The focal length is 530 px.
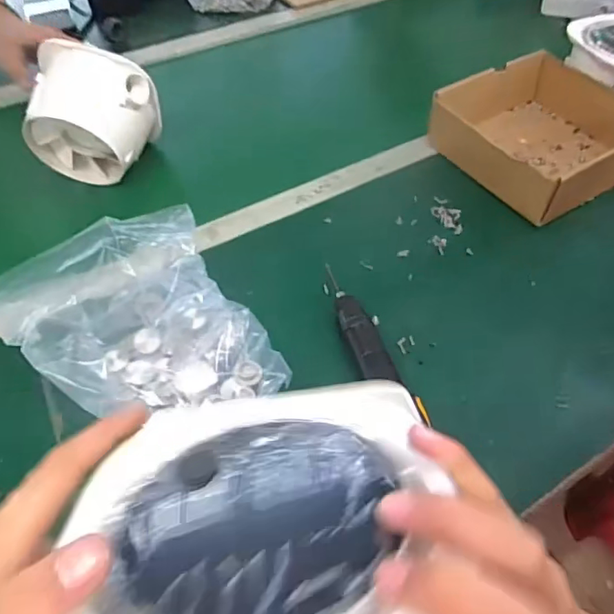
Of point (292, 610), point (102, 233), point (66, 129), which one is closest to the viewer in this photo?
point (292, 610)

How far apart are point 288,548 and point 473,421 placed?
1.020 feet

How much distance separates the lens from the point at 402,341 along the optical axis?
49.8 cm

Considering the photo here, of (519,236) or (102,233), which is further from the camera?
(519,236)

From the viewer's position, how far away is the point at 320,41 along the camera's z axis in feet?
3.360

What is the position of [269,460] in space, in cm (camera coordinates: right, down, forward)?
(-1.4, 6.0, 20.7)

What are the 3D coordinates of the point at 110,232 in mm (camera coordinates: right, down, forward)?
(-143, -54, 396)

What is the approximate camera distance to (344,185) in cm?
64.3

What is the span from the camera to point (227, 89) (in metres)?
0.994

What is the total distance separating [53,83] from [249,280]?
0.316 m

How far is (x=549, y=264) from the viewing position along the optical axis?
1.807 feet

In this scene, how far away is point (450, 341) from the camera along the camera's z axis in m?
0.490

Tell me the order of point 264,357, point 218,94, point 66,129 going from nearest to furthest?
point 264,357, point 66,129, point 218,94

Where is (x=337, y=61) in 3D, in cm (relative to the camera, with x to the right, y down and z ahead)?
(6.5, -50.5, 108.8)

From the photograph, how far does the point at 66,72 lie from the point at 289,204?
0.283 metres

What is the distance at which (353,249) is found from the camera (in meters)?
0.577

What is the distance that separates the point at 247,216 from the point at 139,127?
174 millimetres

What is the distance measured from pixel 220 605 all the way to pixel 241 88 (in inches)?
39.26

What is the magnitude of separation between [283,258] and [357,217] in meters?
0.105

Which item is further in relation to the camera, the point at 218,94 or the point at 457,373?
the point at 218,94

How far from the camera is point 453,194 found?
0.619m

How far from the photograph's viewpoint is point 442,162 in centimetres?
65.7

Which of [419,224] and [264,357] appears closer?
[264,357]
